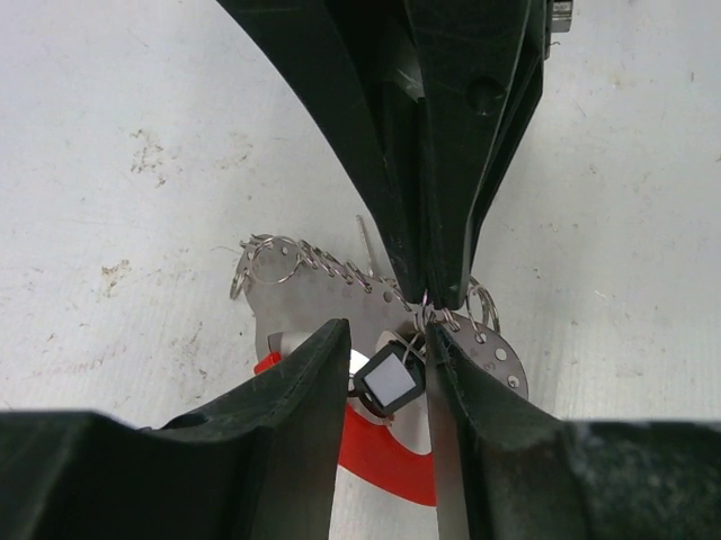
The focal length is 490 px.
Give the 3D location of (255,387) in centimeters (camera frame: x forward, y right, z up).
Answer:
(9.4, -2.0, -2.2)

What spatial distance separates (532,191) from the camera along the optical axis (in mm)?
254

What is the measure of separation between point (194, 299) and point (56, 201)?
100 mm

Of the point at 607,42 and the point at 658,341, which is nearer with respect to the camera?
the point at 658,341

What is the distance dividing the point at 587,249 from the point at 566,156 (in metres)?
0.052

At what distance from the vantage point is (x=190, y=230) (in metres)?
0.271

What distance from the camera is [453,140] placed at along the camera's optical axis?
0.108 metres

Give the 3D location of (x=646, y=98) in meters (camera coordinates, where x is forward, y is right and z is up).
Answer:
(0.258, 0.159, 0.096)

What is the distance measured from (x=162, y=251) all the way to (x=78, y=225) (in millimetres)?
51

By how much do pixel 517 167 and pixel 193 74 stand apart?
0.194m

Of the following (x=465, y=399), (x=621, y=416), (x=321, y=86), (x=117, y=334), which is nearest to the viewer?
(x=465, y=399)

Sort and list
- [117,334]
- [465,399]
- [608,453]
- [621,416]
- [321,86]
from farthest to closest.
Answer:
[117,334] > [621,416] > [321,86] > [465,399] > [608,453]

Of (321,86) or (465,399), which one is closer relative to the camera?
(465,399)

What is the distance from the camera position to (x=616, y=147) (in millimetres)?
254

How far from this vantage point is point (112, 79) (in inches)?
11.74

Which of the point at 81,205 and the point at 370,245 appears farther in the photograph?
the point at 81,205

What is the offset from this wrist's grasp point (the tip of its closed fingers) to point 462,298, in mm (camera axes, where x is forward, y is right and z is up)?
(5, 25, 10)

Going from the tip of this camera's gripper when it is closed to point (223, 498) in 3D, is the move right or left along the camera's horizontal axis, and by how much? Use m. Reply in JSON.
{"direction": "left", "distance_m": 0.023}

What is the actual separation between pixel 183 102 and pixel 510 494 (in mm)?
297

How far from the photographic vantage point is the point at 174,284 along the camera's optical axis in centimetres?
26.6

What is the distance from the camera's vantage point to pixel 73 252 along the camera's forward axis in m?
0.276

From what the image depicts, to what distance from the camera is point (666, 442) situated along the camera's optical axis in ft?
0.099

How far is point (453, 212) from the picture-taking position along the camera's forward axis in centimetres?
12.5

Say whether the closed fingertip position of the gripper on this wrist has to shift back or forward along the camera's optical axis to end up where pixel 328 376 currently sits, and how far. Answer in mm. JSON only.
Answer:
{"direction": "back", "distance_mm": 41}

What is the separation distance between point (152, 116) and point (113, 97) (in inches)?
1.11

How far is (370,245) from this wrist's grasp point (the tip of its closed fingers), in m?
0.113

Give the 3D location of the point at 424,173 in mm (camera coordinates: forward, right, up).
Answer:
(129, 17, 26)
